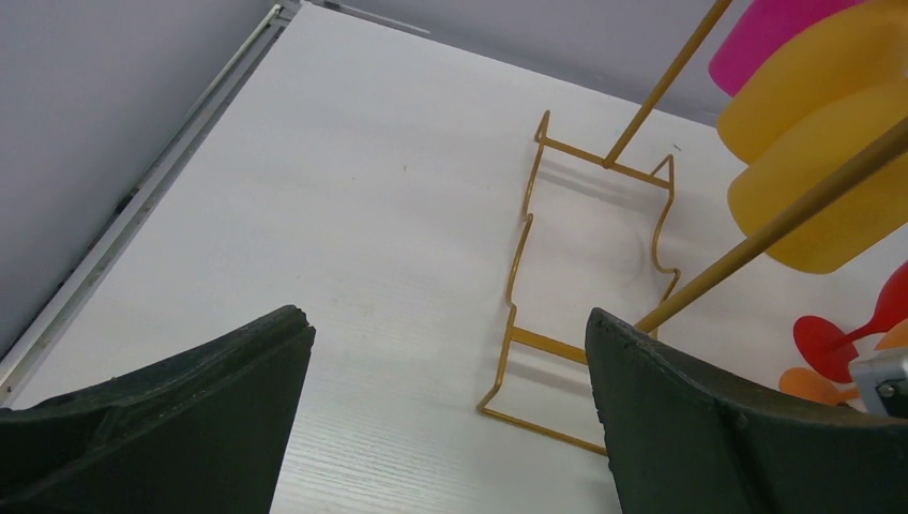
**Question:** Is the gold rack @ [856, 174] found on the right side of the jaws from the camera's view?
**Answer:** yes

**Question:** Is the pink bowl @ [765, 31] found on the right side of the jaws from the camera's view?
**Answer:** yes

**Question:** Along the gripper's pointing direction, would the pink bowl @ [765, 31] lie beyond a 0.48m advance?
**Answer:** no

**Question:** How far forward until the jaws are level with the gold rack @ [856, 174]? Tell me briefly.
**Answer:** The axial distance from the jaws to the gold rack @ [856, 174] is 92mm.

